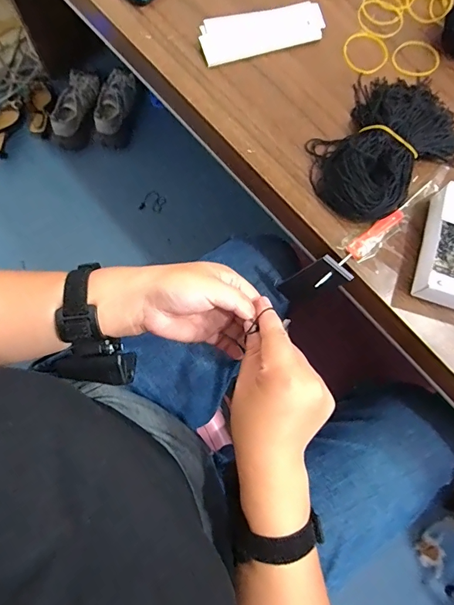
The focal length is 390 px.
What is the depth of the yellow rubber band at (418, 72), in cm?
41.4
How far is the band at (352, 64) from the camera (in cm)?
41.6
